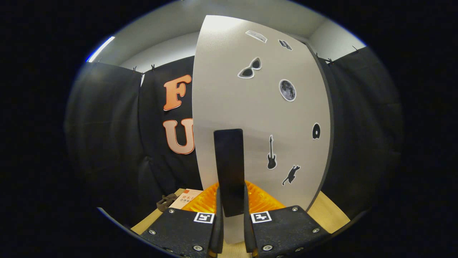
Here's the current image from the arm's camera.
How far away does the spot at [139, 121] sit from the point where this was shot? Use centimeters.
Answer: 86 cm
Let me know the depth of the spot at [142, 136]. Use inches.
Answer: 34 in
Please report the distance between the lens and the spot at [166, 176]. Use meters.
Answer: 0.90 m
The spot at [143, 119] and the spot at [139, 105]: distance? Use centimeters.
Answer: 19 cm
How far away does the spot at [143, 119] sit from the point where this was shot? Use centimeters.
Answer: 87 cm
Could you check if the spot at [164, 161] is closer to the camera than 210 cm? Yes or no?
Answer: yes
